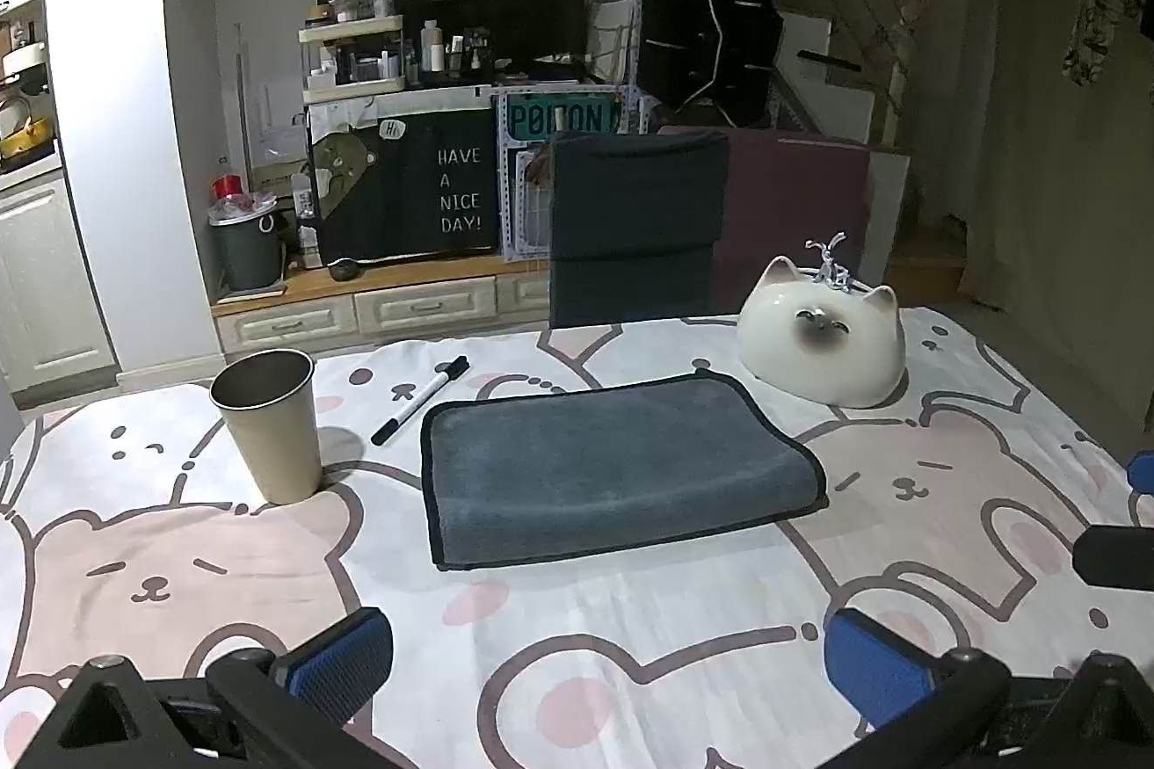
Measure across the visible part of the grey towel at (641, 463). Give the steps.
Actual span ≈ 30.4 cm
Edge pixels: (424, 491), (800, 444)
Apparent span = √((800 − 424)² + (491 − 444)²) = 379 px
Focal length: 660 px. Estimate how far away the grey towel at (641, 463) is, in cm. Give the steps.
Distance from the camera = focal length × actual span ÷ apparent span = 660 × 30.4 ÷ 379 = 52.9 cm
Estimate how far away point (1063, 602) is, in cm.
42.5
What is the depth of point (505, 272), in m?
2.12
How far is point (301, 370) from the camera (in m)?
0.47
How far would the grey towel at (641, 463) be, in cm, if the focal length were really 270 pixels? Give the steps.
Distance from the camera = focal length × actual span ÷ apparent span = 270 × 30.4 ÷ 379 = 21.7 cm
